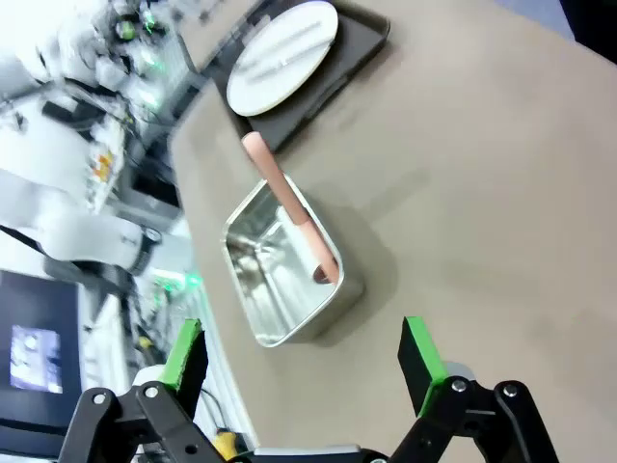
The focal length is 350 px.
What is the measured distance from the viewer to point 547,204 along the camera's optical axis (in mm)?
253

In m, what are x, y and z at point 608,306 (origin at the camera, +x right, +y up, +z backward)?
(0.232, -0.053, -0.196)

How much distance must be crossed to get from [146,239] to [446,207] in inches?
26.79

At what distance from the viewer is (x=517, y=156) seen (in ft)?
0.93

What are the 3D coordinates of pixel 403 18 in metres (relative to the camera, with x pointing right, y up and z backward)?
(0.136, 0.319, -0.426)

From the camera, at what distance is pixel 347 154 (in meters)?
0.42

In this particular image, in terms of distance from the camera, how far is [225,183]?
1.921 feet

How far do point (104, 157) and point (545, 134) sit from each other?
7.343 feet

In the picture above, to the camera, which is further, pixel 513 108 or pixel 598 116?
pixel 513 108

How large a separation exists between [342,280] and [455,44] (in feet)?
1.04

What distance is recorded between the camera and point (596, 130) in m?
0.23

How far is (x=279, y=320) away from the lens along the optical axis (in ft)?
1.29

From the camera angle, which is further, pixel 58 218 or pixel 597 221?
pixel 58 218

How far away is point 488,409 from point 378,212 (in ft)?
0.97

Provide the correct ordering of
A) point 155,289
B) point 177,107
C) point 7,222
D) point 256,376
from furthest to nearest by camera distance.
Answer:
point 177,107
point 155,289
point 7,222
point 256,376

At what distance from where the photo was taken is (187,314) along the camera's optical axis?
2.673ft

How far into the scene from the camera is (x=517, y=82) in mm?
296

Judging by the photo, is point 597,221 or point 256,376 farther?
point 256,376

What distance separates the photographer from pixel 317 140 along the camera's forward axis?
463 mm

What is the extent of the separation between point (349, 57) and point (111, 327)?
1.09 m

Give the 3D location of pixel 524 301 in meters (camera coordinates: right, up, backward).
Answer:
(0.176, -0.052, -0.246)

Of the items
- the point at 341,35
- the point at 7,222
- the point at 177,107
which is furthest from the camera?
the point at 177,107

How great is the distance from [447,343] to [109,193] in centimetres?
191.4
